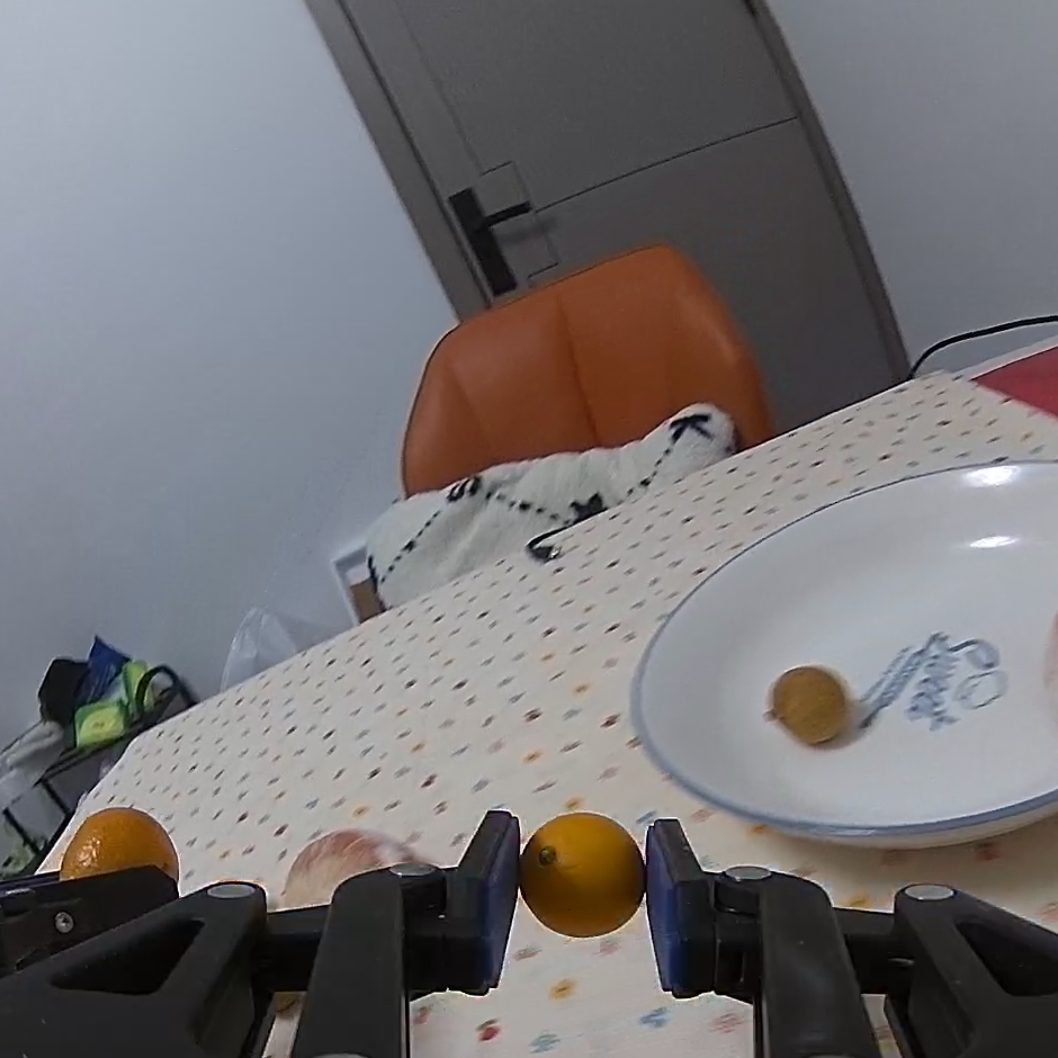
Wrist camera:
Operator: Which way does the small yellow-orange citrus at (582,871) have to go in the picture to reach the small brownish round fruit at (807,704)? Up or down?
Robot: up
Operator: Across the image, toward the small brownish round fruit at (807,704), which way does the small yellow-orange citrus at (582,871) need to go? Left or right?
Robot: right
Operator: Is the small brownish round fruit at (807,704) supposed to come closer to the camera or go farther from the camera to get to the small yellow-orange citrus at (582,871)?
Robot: closer
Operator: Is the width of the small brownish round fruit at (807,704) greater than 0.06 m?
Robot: no
